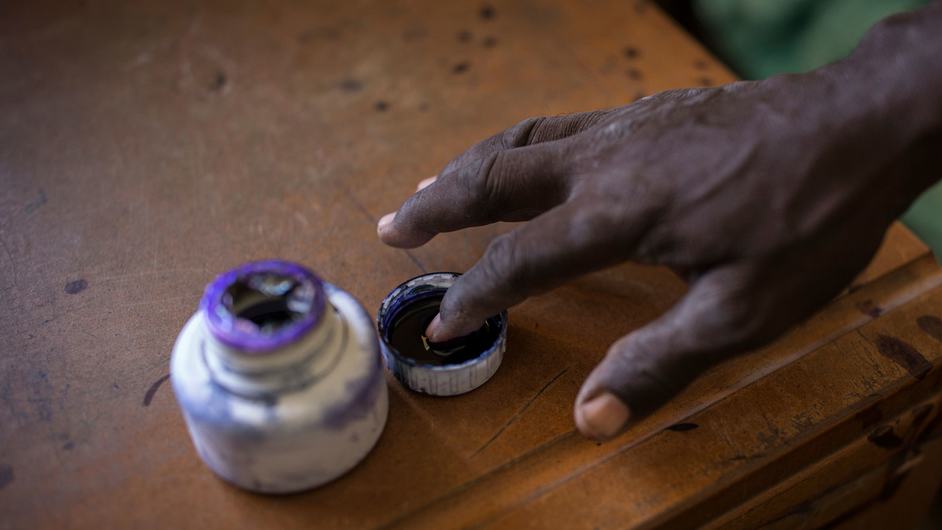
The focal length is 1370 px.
<question>Give me the depth of the ink bottle @ x=279, y=378. I need it in m. Format: JSON</question>
<answer>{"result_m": 0.35}</answer>
<question>Does the spot at pixel x=138, y=340 appear deeper in the image than the spot at pixel x=366, y=133? Format: JSON</question>
<answer>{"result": false}</answer>
<question>Taking depth into account, what's the distance between the spot at pixel x=366, y=133 and the spot at pixel x=260, y=180 (m)? Format: JSON</question>
<answer>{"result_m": 0.05}</answer>
<question>For this image, determine the depth of the spot at pixel x=475, y=177. I need it in m. Format: JSON</question>
<answer>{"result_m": 0.42}</answer>
